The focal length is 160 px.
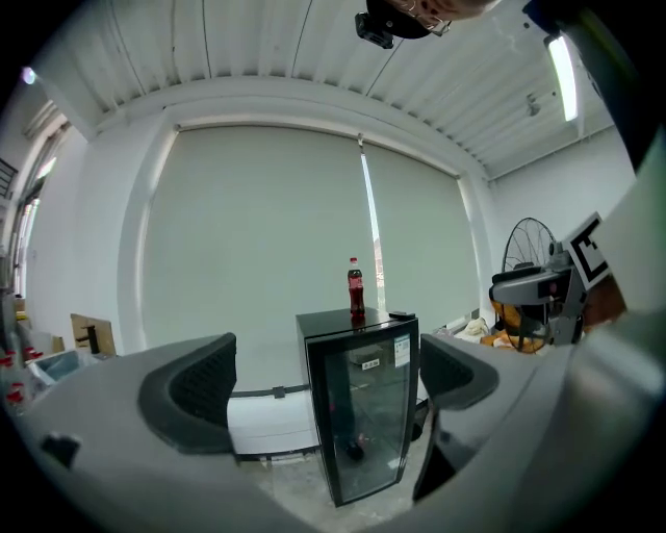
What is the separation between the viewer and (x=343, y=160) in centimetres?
116.6

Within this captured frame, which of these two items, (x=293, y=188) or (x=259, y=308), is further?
(x=293, y=188)

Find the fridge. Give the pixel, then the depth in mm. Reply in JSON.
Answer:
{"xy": [358, 401], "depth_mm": 379}

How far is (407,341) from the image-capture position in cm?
44.8

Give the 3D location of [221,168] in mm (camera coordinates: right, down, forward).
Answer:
(-783, -670, 851)

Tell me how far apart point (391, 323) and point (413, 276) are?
3.096 ft

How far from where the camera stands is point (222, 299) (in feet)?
2.613

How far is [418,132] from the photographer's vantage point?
1296 millimetres

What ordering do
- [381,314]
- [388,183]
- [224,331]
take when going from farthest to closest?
[388,183], [224,331], [381,314]

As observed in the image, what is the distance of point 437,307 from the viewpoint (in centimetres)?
133.6

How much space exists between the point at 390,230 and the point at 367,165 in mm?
629

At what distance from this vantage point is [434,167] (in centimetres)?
161.3

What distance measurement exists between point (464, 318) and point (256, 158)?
2.704 meters

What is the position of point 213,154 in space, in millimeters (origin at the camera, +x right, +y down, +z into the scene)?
(-875, -802, 837)

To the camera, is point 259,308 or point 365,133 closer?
point 259,308

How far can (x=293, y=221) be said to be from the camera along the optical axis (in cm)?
98.4

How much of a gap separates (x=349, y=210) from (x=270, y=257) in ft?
2.131

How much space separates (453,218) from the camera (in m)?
1.593
